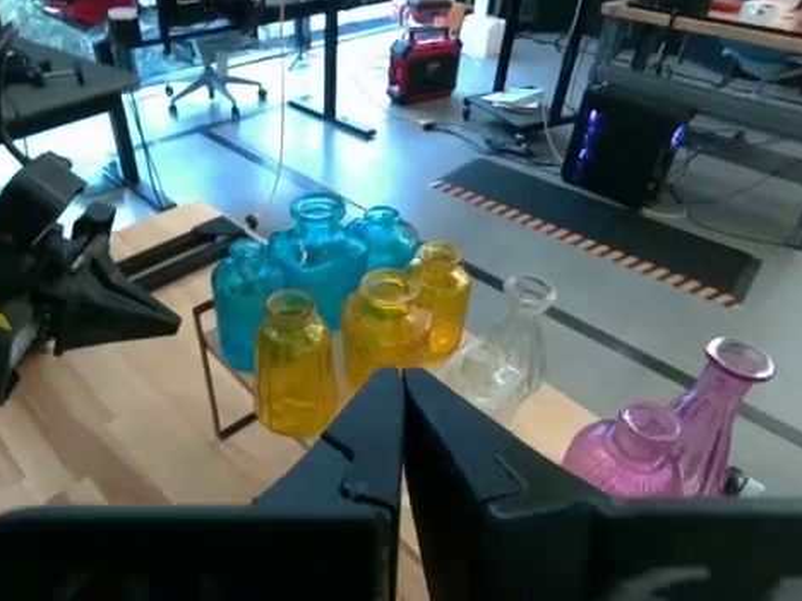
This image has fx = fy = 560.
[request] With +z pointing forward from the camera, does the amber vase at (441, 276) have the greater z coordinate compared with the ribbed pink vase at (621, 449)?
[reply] yes
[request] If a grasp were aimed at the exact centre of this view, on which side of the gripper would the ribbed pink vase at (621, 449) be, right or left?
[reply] right
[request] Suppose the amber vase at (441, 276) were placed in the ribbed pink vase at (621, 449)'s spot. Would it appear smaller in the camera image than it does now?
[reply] no
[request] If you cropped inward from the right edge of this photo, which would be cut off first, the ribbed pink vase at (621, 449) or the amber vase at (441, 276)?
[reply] the ribbed pink vase
